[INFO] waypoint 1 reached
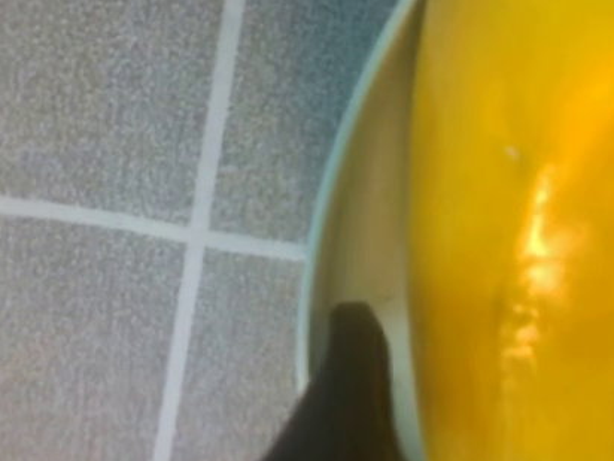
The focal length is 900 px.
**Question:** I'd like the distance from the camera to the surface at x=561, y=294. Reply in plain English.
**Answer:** The camera is 0.09 metres from the surface at x=561, y=294.

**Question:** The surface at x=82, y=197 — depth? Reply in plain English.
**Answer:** The depth is 0.13 metres.

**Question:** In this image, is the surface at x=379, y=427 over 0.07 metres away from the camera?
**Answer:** Yes.

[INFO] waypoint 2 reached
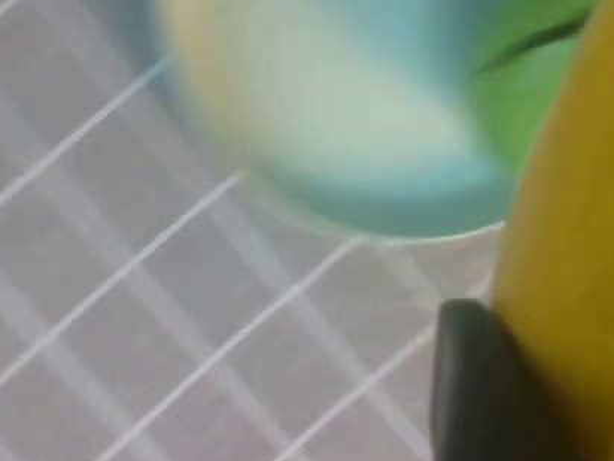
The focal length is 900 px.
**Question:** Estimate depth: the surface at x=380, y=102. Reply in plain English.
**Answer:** 0.33 metres or so.

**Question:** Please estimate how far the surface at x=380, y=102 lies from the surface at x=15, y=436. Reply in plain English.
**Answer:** Approximately 0.18 metres.

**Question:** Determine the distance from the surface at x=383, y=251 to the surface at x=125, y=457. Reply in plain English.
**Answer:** About 0.12 metres, straight-line.

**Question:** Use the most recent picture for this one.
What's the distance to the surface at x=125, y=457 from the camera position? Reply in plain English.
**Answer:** I'd say 0.34 metres.

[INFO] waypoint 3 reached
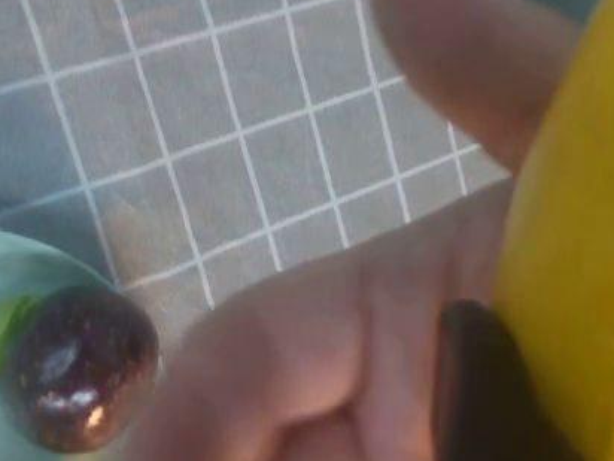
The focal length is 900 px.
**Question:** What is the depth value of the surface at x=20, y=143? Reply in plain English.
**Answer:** Approximately 0.37 metres.

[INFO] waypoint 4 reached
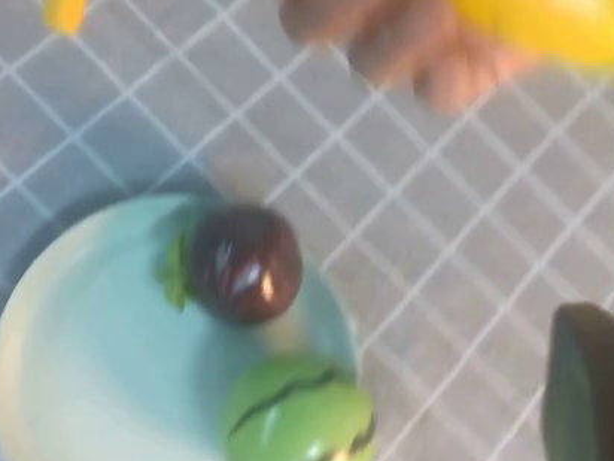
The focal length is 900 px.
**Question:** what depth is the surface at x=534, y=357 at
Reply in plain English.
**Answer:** The depth is 0.55 metres.

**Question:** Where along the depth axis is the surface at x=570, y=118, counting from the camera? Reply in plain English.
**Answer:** I'd estimate 0.61 metres.

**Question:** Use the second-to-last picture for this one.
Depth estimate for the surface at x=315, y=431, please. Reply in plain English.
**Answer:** Approximately 0.14 metres.

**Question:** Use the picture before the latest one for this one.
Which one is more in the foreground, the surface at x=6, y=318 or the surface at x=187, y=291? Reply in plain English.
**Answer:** The surface at x=6, y=318.

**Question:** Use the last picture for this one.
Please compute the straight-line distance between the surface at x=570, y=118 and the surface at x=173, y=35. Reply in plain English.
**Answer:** Straight line: 0.27 metres.

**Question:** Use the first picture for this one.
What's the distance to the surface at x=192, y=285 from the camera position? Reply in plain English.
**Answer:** I'd estimate 0.14 metres.

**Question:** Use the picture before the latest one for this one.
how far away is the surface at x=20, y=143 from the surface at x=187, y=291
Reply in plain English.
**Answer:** Roughly 0.10 metres in a straight line.

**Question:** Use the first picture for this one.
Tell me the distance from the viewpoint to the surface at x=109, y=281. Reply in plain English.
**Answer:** 0.13 metres from the camera.

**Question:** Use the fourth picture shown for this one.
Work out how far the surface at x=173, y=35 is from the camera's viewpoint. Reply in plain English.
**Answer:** Depth: 0.52 metres.

